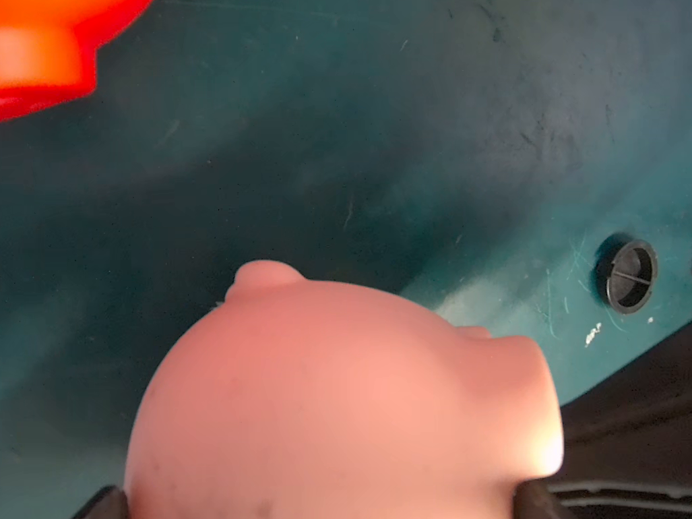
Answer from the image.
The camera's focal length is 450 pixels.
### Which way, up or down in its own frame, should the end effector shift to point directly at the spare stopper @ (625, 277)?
You'd move down.

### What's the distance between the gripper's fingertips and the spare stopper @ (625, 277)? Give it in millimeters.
It measures 194 mm.

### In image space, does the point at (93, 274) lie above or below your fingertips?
The point at (93, 274) appears above the fingertips in the picture.

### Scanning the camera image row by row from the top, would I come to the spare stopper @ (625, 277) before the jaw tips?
Yes.

